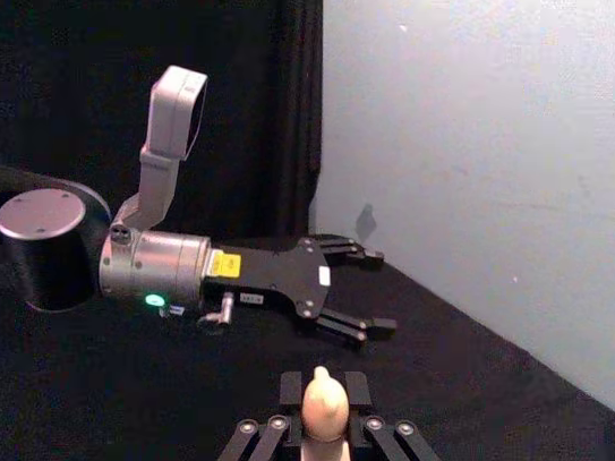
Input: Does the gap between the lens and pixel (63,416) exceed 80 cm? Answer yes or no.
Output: no
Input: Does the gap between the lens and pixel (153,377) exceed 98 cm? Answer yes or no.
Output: no
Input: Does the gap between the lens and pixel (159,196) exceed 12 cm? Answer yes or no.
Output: yes
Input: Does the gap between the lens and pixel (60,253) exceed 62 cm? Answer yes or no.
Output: no
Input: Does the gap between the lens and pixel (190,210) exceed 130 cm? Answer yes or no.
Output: no
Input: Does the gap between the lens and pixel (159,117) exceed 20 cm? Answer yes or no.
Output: yes
